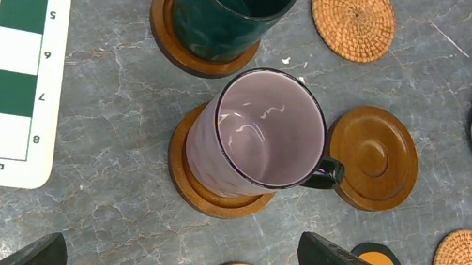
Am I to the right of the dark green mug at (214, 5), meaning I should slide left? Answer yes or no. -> no
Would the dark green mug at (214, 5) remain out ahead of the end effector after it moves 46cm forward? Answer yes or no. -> no
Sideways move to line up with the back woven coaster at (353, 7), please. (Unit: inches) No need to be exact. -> right by 7in
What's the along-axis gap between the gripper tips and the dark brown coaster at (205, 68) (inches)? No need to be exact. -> around 10in
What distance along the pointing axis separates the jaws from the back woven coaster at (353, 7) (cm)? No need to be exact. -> around 35cm
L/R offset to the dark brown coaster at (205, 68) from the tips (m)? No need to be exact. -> right by 0.02m
